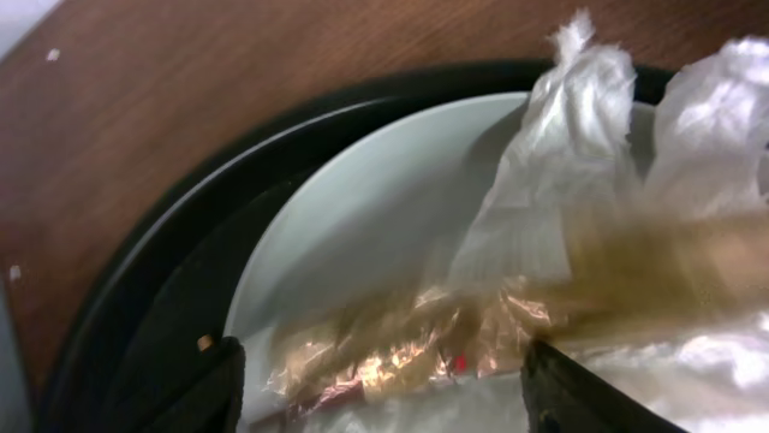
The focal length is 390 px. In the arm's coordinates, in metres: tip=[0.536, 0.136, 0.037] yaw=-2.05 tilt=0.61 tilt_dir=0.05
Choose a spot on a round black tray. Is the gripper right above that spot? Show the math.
Round black tray: pixel (132, 362)
Going straight down, the gripper lands at: (424, 326)
Gap right in the image: about -0.132 m
Gap up in the image: about -0.024 m
Image right, in the arm's axes = (cos(yaw), sin(yaw)) = (cos(-2.05), sin(-2.05)) = (-0.461, -0.887)
Image up, in the arm's axes = (-sin(yaw), cos(yaw)) = (0.887, -0.461)
Move = gap right * image right + gap up * image up = -0.132 * (-0.461, -0.887) + (-0.024) * (0.887, -0.461) = (0.040, 0.128) m
New position = tip + move = (0.536, 0.136) + (0.040, 0.128) = (0.576, 0.264) m
Distance to move = sqrt(0.040^2 + 0.128^2) = 0.134 m
Lined up (within 0.02 m)? 0.134 >= 0.02, so no
